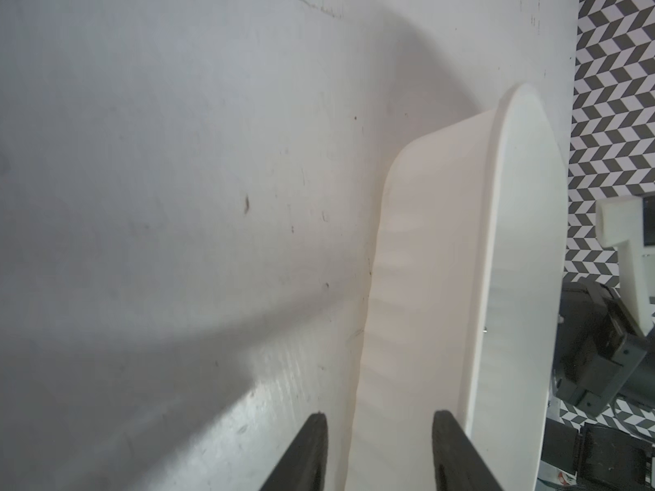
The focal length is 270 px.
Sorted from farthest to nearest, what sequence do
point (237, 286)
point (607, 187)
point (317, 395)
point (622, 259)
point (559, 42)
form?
1. point (607, 187)
2. point (559, 42)
3. point (622, 259)
4. point (317, 395)
5. point (237, 286)

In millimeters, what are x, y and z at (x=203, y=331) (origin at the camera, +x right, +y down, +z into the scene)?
(-39, 26, 92)

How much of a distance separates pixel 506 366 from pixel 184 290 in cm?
23.0

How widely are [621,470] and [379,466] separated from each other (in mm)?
421

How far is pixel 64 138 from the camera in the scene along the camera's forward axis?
0.072 meters

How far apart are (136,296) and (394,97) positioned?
13.3 cm

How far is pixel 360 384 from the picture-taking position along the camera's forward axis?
13.7 centimetres

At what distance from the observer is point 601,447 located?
1.030 ft

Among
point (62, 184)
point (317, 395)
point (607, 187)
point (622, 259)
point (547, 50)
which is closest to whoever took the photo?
point (62, 184)

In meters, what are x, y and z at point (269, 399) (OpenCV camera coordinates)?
(-0.022, 0.056, 0.108)

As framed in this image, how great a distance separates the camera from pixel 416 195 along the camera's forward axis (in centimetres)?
12.4

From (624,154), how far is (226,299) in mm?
714

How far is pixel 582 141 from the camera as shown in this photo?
0.499m

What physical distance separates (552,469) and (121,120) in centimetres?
55.3

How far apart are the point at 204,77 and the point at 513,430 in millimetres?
272

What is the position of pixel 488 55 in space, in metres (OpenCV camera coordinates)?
(0.125, -0.138, 0.205)

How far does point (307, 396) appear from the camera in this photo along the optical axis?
0.118 m

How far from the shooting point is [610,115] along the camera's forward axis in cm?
46.6

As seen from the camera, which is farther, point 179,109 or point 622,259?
point 622,259

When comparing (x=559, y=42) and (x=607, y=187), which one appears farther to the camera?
(x=607, y=187)

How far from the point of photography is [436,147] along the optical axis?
0.400 ft

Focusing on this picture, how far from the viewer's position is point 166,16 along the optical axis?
8.2 cm
